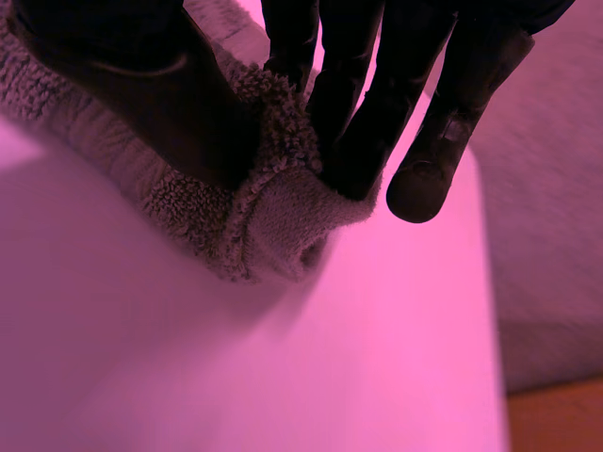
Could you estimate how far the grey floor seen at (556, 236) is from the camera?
Around 65 centimeters.

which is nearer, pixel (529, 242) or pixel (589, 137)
Pixel (589, 137).

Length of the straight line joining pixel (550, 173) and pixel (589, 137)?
Around 7 centimeters.

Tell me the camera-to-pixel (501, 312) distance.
Around 78 centimeters.

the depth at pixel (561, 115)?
Around 55 centimeters.

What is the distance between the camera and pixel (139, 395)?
Around 12 centimeters.

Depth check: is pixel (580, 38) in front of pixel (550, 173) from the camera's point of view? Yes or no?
Yes.

